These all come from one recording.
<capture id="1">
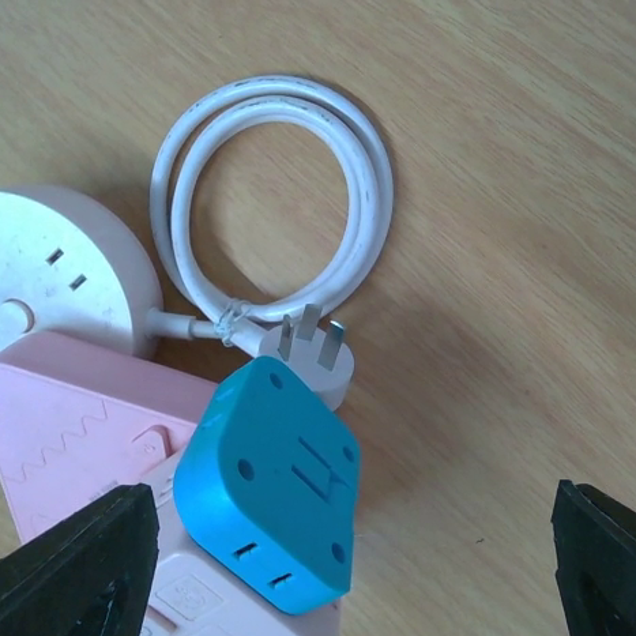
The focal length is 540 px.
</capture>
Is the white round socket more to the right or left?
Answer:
left
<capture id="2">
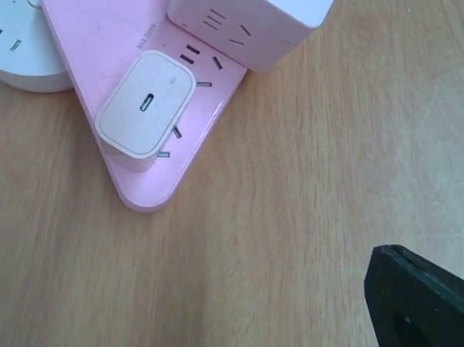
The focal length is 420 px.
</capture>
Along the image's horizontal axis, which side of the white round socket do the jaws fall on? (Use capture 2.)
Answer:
right
